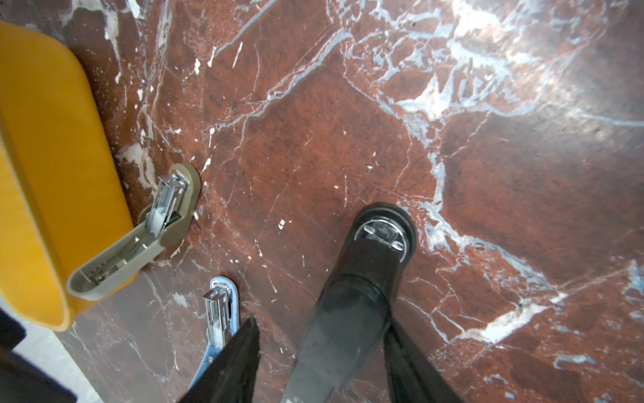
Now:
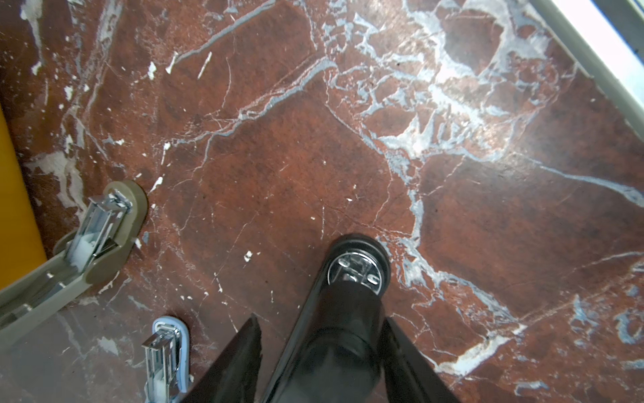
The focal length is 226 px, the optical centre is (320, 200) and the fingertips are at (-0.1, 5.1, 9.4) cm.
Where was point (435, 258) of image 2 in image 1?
[459, 222]
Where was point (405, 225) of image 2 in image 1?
[426, 189]
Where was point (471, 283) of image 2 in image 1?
[500, 248]
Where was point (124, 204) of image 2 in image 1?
[183, 182]
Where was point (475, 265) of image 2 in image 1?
[505, 228]
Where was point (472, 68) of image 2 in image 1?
[496, 14]
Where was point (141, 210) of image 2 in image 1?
[196, 187]
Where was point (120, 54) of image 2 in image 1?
[173, 56]
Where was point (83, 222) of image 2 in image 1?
[156, 198]
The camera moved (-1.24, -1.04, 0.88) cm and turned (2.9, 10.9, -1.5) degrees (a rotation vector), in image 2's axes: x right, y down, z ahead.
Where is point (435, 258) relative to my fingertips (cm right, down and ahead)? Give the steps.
Same point in image 1: (459, 222)
Lens distortion: small
With the camera's turn undone = (459, 222) rotated by (-2.9, -10.9, 1.5) degrees = (405, 234)
Parallax in x = 405 - 435 = -30 px
Pixels from centre = 405 - 320 = 85 px
Depth = (focal length · move right - pixels from centre · move ahead) / parallax = (226 · (-1.24) - 85 · 0.88) / (-30) = (-280.24 - 74.8) / (-30) = -355.04 / (-30) = 11.8 cm
Right of the camera ≈ 6.0 cm
Down from the camera ≈ 2.8 cm
From the fingertips = (right, down, depth) - fingertips = (6.0, 2.8, 11.8) - (-0.1, 5.1, 9.4) = (6.1, -2.3, 2.4) cm
Between the fingers? no
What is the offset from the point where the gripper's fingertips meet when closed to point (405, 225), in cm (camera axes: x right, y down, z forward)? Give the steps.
Same point in image 1: (426, 189)
Lens distortion: small
With the camera's turn undone = (426, 189) rotated by (-2.9, -10.9, 1.5) degrees = (377, 203)
Parallax in x = 377 - 405 = -28 px
Pixels from centre = 377 - 320 = 57 px
Depth = (focal length · move right - pixels from centre · move ahead) / parallax = (226 · (-1.24) - 57 · 0.88) / (-28) = (-280.24 - 50.16) / (-28) = -330.4 / (-28) = 11.8 cm
Right of the camera = (x - centre x) · depth / focal length = (405 - 320) · 11.8 / 226 = 4.4 cm
Down from the camera = (y - centre y) · depth / focal length = (225 - 200) · 11.8 / 226 = 1.3 cm
From the fingertips = (right, down, depth) - fingertips = (4.4, 1.3, 11.8) - (-0.1, 5.1, 9.4) = (4.5, -3.8, 2.4) cm
Between the fingers? no
